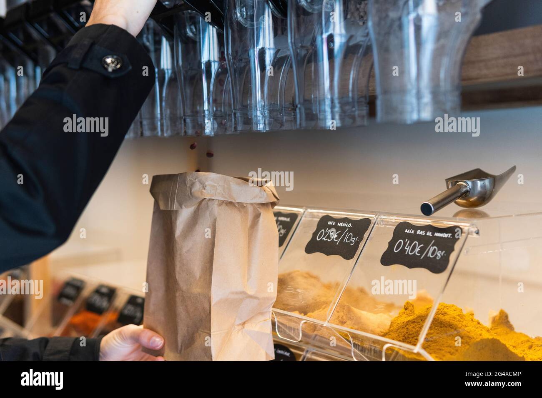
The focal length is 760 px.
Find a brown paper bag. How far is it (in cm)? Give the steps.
Pixel: (212, 267)
Endpoints: (209, 172), (215, 359)
Size in pixels = √((215 - 209)² + (359 - 172)²) = 187 px
Physical size ≈ 27.3 cm
Distance = focal length · physical size / size in pixels = 760 · 27.3 / 187 = 111.0 cm
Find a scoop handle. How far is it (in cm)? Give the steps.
Pixel: (444, 198)
Endpoints: (422, 212), (467, 185)
Size in pixels = √((467 - 422)² + (212 - 185)²) = 52 px
Physical size ≈ 7.6 cm
Distance = focal length · physical size / size in pixels = 760 · 7.6 / 52 = 111.1 cm
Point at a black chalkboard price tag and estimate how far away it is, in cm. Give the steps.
Pixel: (421, 247)
Endpoints: (382, 254), (460, 237)
Size in pixels = √((460 - 382)² + (254 - 237)²) = 80 px
Physical size ≈ 11.5 cm
Distance = focal length · physical size / size in pixels = 760 · 11.5 / 80 = 109.2 cm
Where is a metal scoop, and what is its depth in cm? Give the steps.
Pixel: (468, 190)
Endpoints: (420, 208), (515, 170)
Size in pixels = √((515 - 420)² + (208 - 170)²) = 102 px
Physical size ≈ 15.7 cm
Distance = focal length · physical size / size in pixels = 760 · 15.7 / 102 = 117.0 cm
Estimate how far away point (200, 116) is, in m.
1.23
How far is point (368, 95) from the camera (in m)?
1.02
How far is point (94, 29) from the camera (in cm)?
101.7
